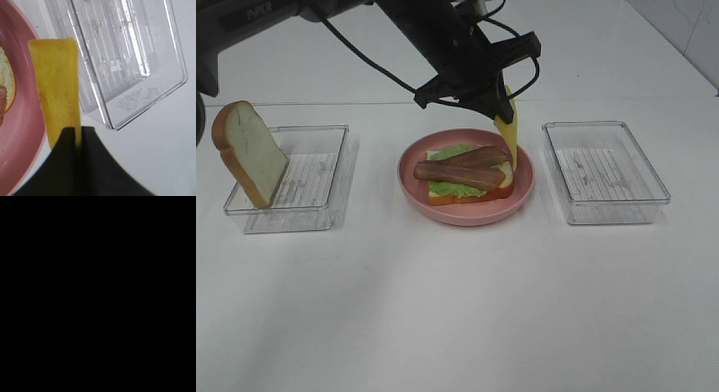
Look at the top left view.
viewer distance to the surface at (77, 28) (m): 0.227
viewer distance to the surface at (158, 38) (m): 0.363
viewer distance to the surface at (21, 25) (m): 0.214
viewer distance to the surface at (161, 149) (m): 0.394
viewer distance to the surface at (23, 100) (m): 0.238
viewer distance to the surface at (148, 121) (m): 0.369
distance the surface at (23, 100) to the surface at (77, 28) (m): 0.083
